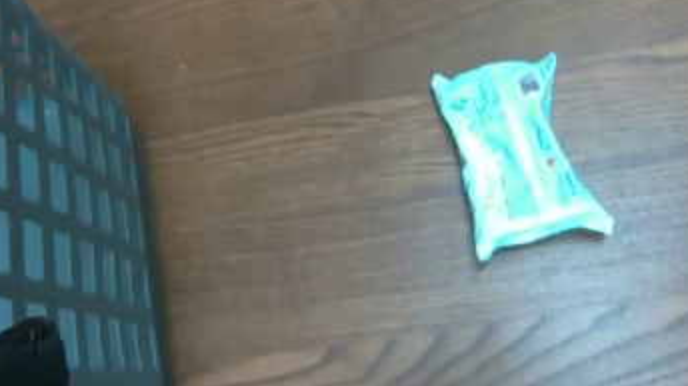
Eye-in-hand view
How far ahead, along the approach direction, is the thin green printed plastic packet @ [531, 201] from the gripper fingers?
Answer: About 26.1 centimetres.
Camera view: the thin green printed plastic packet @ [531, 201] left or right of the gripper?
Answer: Right.
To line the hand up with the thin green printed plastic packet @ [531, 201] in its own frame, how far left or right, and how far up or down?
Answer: Right 8.0 centimetres, then down 14.1 centimetres.
